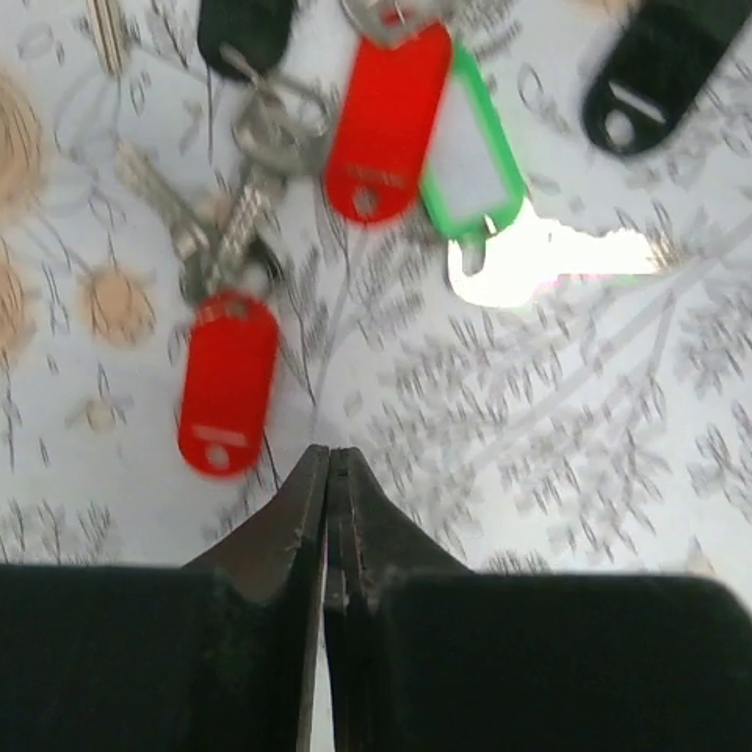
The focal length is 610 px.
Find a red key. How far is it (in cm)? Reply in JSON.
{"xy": [234, 336], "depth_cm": 15.0}
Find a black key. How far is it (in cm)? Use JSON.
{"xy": [254, 27], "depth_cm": 13.8}
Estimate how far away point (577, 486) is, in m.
0.15
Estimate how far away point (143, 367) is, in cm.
16.0
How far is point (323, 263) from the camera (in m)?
0.15
